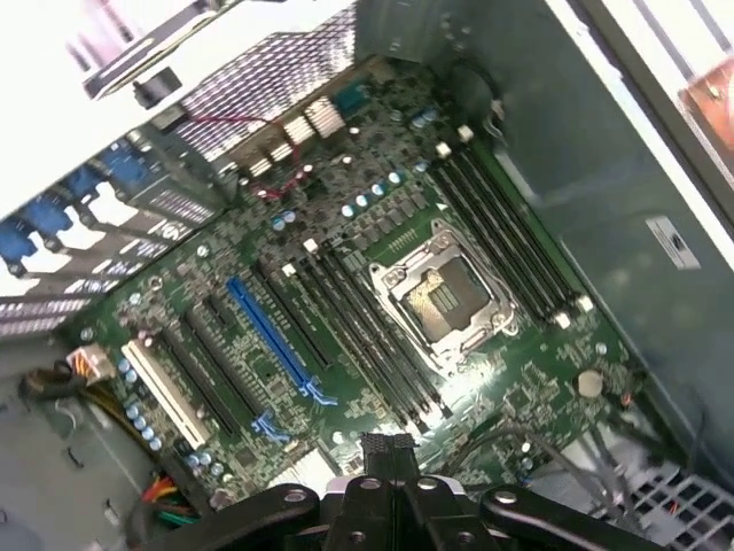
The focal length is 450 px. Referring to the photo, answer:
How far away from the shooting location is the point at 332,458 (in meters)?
0.327

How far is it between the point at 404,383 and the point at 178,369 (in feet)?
0.529

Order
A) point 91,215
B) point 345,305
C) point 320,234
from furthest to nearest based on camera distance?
point 345,305 → point 320,234 → point 91,215

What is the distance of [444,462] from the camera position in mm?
329

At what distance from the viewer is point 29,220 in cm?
20.5

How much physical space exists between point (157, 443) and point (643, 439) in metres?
0.368

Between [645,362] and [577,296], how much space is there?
7.2 cm

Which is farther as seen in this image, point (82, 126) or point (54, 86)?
point (54, 86)

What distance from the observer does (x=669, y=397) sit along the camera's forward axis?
33.2 cm

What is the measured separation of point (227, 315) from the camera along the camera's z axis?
319 millimetres

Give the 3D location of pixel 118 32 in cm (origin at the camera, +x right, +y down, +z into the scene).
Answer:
(-17.4, -17.4, 31.3)

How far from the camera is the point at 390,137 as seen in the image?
0.333 m

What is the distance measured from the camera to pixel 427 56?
28.4 centimetres

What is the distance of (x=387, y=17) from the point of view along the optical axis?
23.8 cm

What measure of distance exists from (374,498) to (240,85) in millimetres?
206

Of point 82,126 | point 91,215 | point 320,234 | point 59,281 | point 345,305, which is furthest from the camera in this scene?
point 345,305

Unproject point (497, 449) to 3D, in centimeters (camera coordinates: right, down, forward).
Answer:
(9.7, 12.4, 33.2)

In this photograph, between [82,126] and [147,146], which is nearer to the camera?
[82,126]

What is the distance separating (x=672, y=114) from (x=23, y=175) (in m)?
0.261

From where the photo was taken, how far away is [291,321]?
318 millimetres

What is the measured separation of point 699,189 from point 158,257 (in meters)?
0.319

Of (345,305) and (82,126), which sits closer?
(82,126)

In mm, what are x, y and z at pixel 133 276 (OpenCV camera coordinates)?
(-166, -3, 320)
